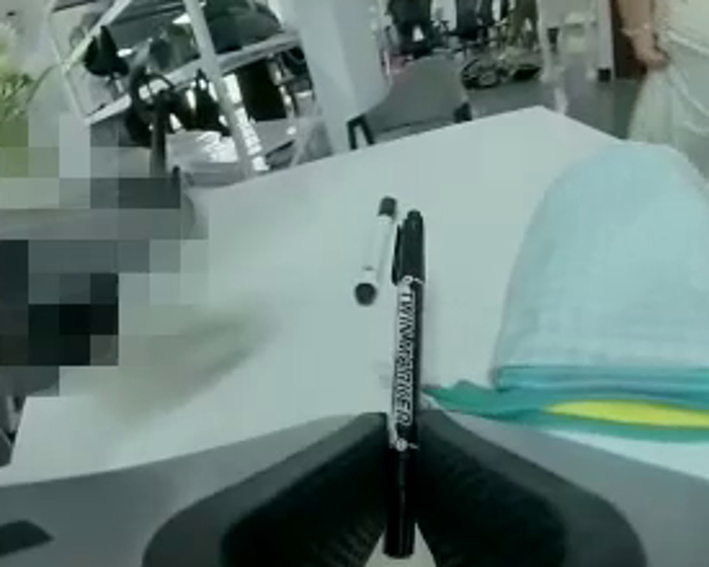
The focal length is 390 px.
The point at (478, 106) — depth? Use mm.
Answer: 2467 mm
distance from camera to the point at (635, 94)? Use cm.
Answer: 184.4 cm
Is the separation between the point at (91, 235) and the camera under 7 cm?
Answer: nope
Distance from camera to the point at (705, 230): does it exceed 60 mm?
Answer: yep
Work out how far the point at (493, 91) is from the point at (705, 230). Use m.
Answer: 3.065 m
